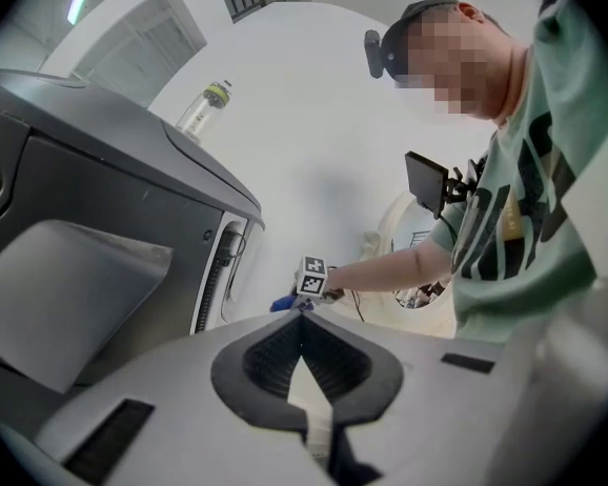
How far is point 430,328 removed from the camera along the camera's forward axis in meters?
0.611

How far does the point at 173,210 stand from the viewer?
0.108 metres

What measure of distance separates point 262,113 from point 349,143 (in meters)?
0.501

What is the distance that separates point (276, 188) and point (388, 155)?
561 mm

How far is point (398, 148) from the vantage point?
64.0 cm

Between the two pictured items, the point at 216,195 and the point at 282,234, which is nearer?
the point at 216,195

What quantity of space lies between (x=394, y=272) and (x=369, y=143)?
0.634 metres

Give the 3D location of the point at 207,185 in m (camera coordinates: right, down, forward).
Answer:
(-0.103, -0.061, 0.148)

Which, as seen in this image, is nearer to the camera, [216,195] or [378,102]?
[216,195]

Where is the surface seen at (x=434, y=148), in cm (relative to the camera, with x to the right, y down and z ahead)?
(69.6, -48.4, 62.1)

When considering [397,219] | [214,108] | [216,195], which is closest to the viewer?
[216,195]

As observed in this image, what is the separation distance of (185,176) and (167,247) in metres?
0.066

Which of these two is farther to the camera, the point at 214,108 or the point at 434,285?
the point at 434,285

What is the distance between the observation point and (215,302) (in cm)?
26.4

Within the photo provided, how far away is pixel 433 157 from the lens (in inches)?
24.47

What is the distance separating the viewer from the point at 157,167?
78 mm

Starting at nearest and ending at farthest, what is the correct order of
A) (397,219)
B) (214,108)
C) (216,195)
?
(216,195) → (214,108) → (397,219)

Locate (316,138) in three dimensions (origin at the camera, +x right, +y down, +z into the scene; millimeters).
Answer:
(61, -502, 671)

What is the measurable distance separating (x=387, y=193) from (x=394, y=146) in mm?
254

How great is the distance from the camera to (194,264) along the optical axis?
0.535ft

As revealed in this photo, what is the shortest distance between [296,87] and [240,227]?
972 millimetres

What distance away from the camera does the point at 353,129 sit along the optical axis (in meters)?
0.659

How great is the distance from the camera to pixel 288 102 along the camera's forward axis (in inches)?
26.77
